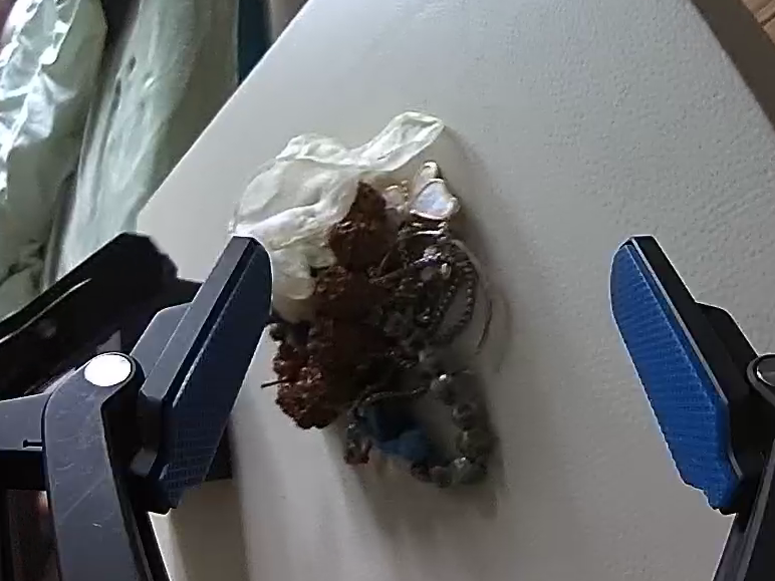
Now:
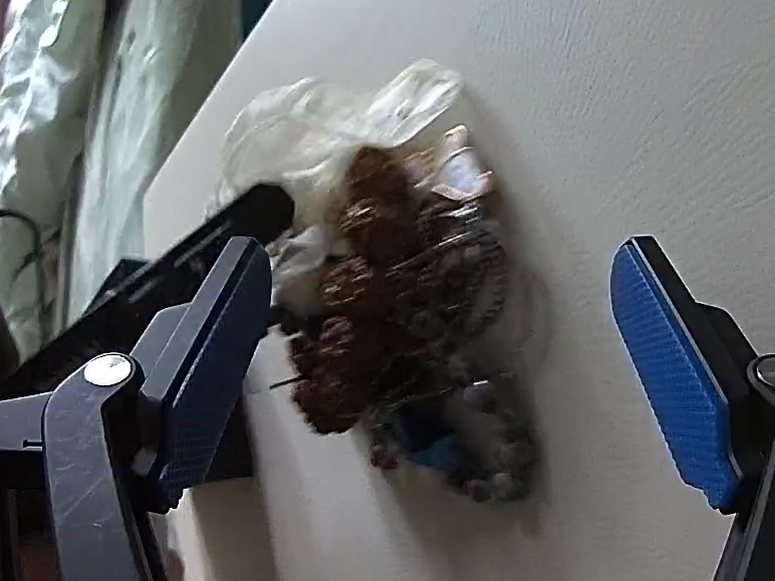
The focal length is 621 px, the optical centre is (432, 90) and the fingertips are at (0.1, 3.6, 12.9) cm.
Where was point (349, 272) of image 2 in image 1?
[333, 274]
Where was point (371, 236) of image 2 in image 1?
[354, 245]
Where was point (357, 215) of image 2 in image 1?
[342, 226]
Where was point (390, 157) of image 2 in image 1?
[372, 183]
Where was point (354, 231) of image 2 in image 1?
[338, 240]
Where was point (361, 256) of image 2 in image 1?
[344, 263]
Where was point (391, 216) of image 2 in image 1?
[370, 228]
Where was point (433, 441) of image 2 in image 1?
[401, 432]
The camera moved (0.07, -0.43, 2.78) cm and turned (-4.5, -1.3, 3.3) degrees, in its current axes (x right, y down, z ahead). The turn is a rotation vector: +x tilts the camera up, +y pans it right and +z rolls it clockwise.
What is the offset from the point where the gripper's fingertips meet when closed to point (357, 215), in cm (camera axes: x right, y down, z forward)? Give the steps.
In image 1: (342, 226)
Lens distortion: too large to triangulate
Depth by eye ≈ 16.6 cm
Right of the camera = (x − centre x) × depth / focal length = (357 − 432) × 16.6 / 621 = -2.0 cm
Down from the camera = (y − centre y) × depth / focal length = (215 − 90) × 16.6 / 621 = 3.3 cm
From the fingertips = (right, down, depth) − fingertips = (-2.0, 3.3, 16.6) − (0.1, 3.6, 12.9) = (-2.1, -0.3, 3.7) cm
Would closing now pinch that exact spot? no
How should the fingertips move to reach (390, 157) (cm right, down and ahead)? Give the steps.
In image 1: (372, 183)
Lens distortion: small
Without the rotation = (372, 183) rotated by (4.5, 1.3, -3.3) degrees = (391, 136)
Disparity in y = 136 − 157 = -21 px
Pixels from centre = 136 − 90 = 46 px
Depth = (focal length × move down − pixels from centre × move ahead) / disparity = (621 × (-0.43) − 46 × 2.78) / (-21) = (-267.03 − 127.88) / (-21) = -394.91 / (-21) = 18.8 cm
Right of the camera = (x − centre x) × depth / focal length = (390 − 432) × 18.8 / 621 = -1.3 cm
Down from the camera = (y − centre y) × depth / focal length = (157 − 90) × 18.8 / 621 = 2.0 cm
From the fingertips = (right, down, depth) − fingertips = (-1.3, 2.0, 18.8) − (0.1, 3.6, 12.9) = (-1.4, -1.6, 5.9) cm
Would closing now pinch that exact spot? no
